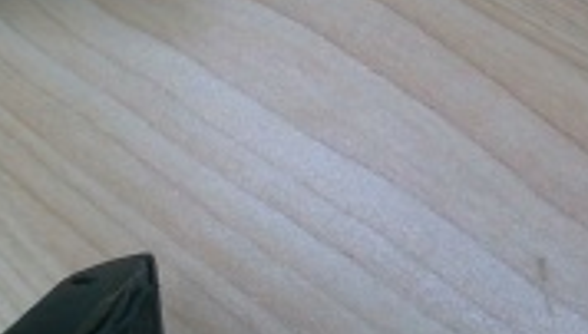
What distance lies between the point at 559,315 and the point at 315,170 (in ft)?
0.15

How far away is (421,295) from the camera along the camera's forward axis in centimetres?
10.8

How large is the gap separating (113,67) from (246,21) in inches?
1.03

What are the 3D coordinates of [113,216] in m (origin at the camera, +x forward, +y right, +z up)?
(0.121, -0.029, -0.008)

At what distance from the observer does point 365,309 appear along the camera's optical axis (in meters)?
0.11

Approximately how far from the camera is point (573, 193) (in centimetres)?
11.5

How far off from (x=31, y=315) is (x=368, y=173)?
62 millimetres

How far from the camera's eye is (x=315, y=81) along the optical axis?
0.439 ft

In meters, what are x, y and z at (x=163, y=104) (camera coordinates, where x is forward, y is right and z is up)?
(0.134, -0.023, 0.011)

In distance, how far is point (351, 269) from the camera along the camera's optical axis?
111 mm

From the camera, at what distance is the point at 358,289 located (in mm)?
109

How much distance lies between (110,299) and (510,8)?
98 mm

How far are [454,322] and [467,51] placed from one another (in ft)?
0.18

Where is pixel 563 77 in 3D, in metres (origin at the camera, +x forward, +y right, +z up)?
(0.129, 0.050, 0.016)

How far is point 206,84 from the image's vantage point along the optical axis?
0.14 metres

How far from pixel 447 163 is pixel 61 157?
66 mm

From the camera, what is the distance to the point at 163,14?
0.15 m

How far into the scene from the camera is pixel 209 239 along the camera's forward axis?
117mm
